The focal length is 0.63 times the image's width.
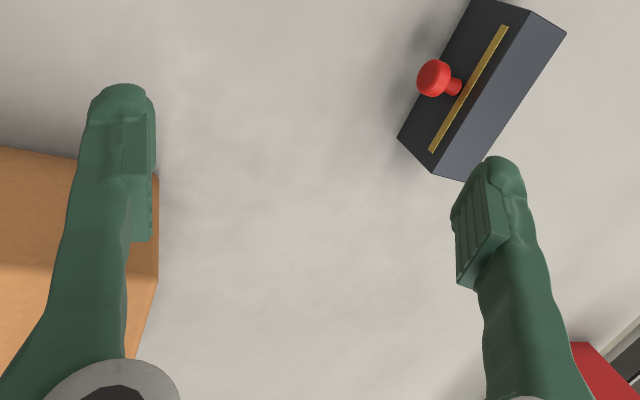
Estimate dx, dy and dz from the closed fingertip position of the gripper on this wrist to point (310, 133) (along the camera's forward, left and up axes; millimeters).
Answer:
(238, 8, 47)

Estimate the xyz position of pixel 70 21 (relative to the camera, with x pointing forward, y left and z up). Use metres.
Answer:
(0.270, 0.165, 0.118)

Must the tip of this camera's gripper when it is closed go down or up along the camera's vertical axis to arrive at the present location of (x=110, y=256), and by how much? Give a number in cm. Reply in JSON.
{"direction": "down", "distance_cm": 2.4}

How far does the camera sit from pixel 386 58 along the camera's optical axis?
0.35 meters

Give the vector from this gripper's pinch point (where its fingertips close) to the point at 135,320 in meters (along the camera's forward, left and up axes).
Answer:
(0.128, 0.119, -0.092)

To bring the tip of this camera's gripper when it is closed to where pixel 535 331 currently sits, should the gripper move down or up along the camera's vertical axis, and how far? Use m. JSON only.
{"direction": "down", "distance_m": 0.041}

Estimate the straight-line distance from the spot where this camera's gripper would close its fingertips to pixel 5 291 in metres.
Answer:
0.20

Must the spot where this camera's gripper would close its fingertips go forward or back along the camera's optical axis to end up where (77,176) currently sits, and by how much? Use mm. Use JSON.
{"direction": "back", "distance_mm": 46}

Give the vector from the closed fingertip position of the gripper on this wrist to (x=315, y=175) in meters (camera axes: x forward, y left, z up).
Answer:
(0.267, 0.004, 0.011)

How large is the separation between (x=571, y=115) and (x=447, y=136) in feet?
0.72

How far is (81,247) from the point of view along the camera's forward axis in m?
0.07

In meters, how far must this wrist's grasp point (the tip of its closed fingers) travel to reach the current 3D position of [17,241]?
0.20

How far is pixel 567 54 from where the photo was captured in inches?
16.12

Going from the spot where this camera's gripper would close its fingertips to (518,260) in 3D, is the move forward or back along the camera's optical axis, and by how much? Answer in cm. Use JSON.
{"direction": "back", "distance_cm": 3.4}

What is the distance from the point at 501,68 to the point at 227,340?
422 mm

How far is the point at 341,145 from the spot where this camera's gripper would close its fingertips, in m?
0.26

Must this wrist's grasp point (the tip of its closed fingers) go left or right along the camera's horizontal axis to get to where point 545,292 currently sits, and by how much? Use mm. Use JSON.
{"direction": "right", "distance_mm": 53}

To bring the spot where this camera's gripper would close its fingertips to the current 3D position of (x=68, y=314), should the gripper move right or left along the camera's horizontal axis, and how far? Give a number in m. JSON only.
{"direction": "left", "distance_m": 0.038}

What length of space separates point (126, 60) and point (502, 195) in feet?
0.91

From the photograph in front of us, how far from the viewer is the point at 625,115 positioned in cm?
48.8
